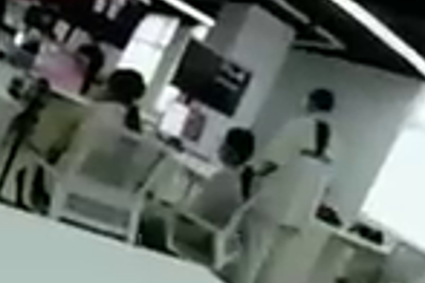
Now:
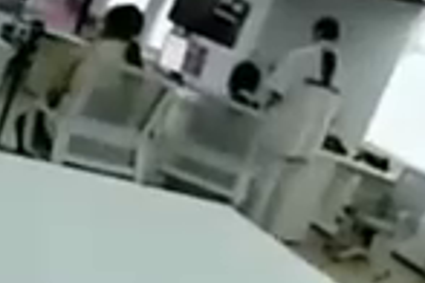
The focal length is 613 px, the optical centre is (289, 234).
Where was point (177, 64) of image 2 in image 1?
[177, 130]
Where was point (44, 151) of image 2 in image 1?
[42, 206]
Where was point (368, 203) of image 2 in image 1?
[360, 275]
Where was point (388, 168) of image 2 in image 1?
[382, 241]
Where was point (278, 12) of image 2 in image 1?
[282, 82]
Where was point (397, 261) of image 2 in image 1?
out of view
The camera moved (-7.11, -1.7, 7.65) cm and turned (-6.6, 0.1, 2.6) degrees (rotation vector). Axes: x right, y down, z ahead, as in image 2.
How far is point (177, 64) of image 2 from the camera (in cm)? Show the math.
In image 1: (177, 130)
Lens distortion: too large to triangulate
Depth by eye ≈ 386.2 cm
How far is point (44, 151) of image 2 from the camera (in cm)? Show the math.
In image 1: (42, 206)
Lens distortion: too large to triangulate
Depth by eye ≈ 264.6 cm
